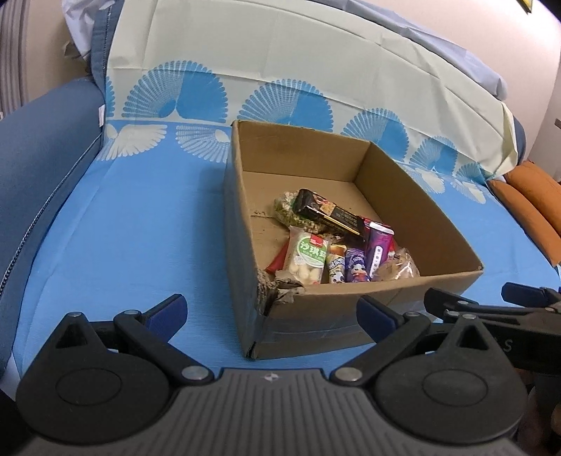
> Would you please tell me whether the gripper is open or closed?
The gripper is open.
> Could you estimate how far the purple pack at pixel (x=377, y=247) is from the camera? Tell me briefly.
Maybe 34.4 centimeters.
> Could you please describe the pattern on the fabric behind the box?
It has a pattern of fan-like shapes in blue and white.
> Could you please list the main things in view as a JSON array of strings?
["cardboard box", "snack packs", "blue sheet", "orange cushions", "black gripper"]
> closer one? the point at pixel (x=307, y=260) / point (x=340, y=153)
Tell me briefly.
The point at pixel (x=307, y=260).
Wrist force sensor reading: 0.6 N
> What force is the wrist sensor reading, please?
0.6 N
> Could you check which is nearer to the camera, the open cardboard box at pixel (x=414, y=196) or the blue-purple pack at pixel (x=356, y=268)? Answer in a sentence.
The blue-purple pack sits closer.
